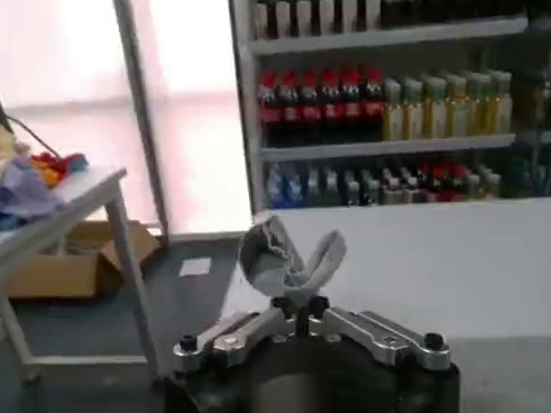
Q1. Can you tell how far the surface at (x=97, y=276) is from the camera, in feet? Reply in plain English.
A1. Depth: 5.7 feet.

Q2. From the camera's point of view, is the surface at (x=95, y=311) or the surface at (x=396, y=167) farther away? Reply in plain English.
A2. Looks like the surface at (x=95, y=311).

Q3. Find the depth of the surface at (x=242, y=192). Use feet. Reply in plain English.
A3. Roughly 6.9 feet.

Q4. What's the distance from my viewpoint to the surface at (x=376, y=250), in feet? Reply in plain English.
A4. I'd say 1.6 feet.

